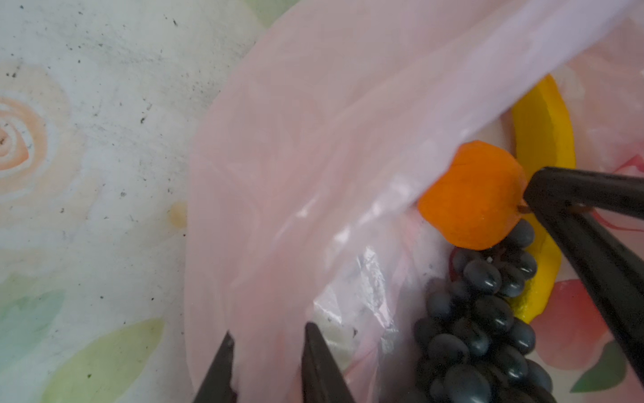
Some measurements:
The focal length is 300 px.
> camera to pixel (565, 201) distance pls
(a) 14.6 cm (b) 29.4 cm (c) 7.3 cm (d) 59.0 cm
a
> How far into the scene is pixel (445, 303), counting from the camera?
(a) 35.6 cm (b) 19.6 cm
b
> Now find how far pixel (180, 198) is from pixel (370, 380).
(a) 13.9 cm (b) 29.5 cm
a
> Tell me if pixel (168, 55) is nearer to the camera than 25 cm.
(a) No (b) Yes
b
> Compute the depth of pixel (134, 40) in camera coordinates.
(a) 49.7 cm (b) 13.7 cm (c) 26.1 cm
b
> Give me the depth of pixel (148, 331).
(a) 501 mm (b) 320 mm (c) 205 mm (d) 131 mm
d
